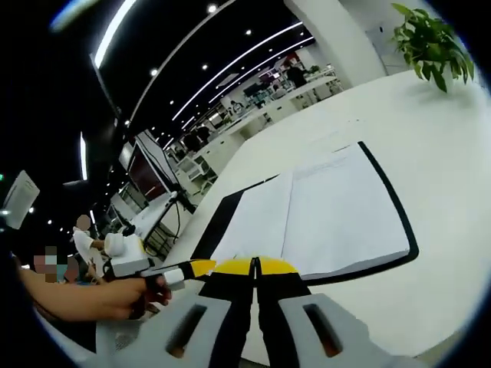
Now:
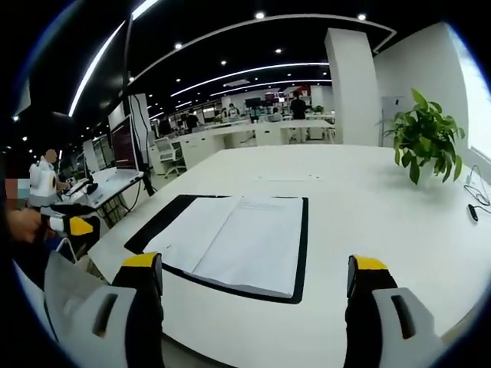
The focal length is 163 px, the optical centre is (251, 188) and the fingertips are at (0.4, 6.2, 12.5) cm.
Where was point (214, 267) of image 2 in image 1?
[303, 259]
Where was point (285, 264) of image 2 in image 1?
[385, 215]
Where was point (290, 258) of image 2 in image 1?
[386, 205]
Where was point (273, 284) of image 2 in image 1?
[385, 247]
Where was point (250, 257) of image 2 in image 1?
[341, 226]
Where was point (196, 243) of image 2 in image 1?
[267, 239]
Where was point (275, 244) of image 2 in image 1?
[360, 199]
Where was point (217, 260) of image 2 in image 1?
[302, 248]
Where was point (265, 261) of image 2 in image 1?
[361, 222]
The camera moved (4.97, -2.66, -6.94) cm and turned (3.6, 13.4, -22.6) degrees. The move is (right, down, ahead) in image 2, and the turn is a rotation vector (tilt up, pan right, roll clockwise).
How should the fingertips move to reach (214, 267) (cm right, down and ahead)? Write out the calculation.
In image 1: (303, 259)
Lens distortion: too large to triangulate
Depth by eye ≈ 27.4 cm
Right of the camera ≈ -7.0 cm
Down from the camera ≈ 15.0 cm
From the fingertips = (right, down, depth) - fingertips = (-7.0, 15.0, 27.4) - (0.4, 6.2, 12.5) = (-7.4, 8.8, 14.9) cm
Between the fingers? no
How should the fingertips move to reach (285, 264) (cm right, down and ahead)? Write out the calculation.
In image 1: (385, 215)
Lens distortion: too large to triangulate
Depth by eye ≈ 26.1 cm
Right of the camera ≈ 6.0 cm
Down from the camera ≈ 13.4 cm
From the fingertips = (right, down, depth) - fingertips = (6.0, 13.4, 26.1) - (0.4, 6.2, 12.5) = (5.6, 7.2, 13.6) cm
Between the fingers? no
